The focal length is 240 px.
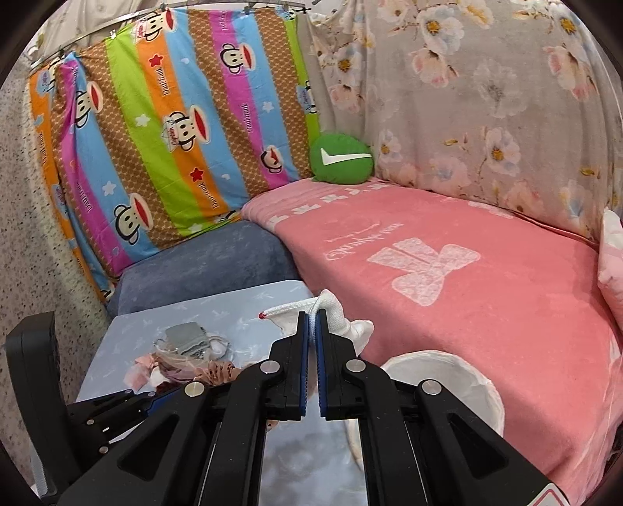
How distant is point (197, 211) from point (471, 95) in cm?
125.0

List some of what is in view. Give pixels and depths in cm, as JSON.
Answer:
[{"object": "bin", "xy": [460, 373], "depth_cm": 33.1}]

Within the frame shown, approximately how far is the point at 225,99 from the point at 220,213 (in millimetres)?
553

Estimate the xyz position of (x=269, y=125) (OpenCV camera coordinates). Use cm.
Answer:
(-21.6, -67.5, 104.9)

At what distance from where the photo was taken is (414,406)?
2.48 inches

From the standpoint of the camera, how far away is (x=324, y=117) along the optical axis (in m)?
1.191

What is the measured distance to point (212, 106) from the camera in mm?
828

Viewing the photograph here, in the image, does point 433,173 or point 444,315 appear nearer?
point 444,315

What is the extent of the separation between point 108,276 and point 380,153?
4.870 feet

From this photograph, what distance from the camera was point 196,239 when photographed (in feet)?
3.484

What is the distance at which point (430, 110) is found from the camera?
2.448 ft

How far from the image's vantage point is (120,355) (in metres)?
0.456

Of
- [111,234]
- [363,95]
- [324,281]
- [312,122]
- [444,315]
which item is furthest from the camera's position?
[312,122]

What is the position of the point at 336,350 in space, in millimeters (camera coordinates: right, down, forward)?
(9, 35, 90)

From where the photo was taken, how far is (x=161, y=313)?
1.951 ft

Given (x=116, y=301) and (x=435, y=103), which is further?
(x=116, y=301)

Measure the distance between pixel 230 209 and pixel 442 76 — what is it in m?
1.135

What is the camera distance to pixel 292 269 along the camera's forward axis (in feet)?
3.129
